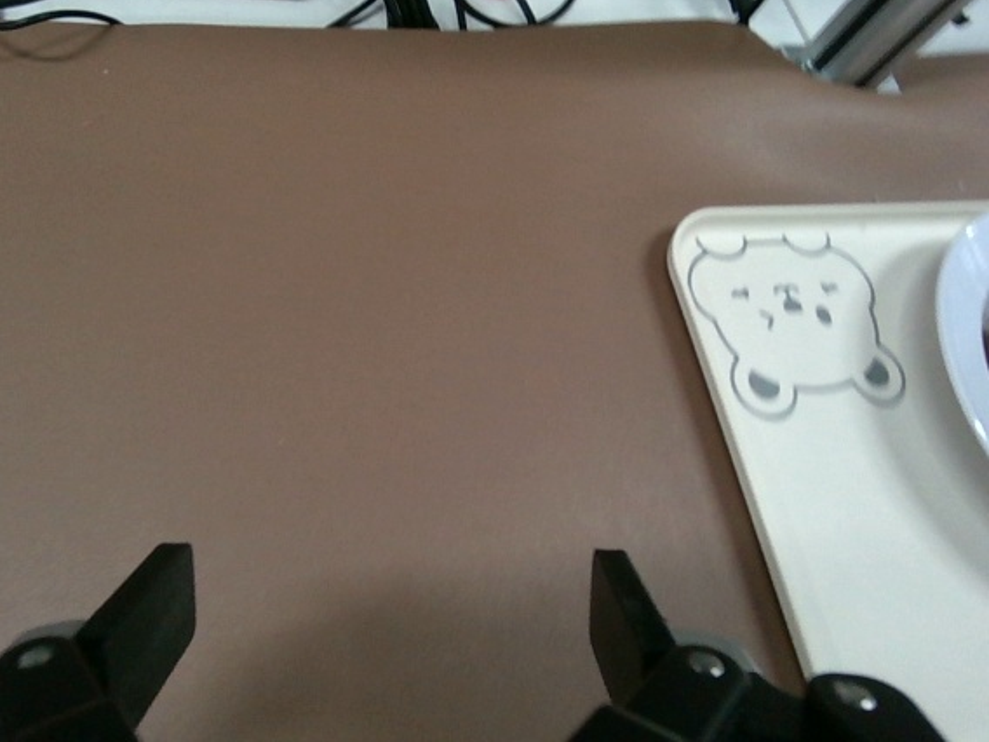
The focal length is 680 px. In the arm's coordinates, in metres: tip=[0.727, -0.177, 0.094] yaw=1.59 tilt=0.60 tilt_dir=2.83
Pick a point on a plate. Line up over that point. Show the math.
Plate: at (963, 276)
Spot straight below the gripper: (355, 617)
Offset right in the image: about 0.303 m
Offset up in the image: about 0.156 m
Image right, in the arm's axes = (cos(yaw), sin(yaw)) = (cos(1.59), sin(1.59)) = (-0.019, 1.000)
Image up, in the arm's axes = (-sin(yaw), cos(yaw)) = (-1.000, -0.019)
Move = offset right * image right + offset up * image up = 0.303 * (-0.019, 1.000) + 0.156 * (-1.000, -0.019) = (-0.162, 0.300) m
Goal = tip + move = (0.727, -0.177) + (-0.162, 0.300) = (0.565, 0.123) m
Distance to move = sqrt((-0.162)^2 + 0.300^2) = 0.341 m
Lined up before the move (within 0.02 m)? 0.341 >= 0.02, so no
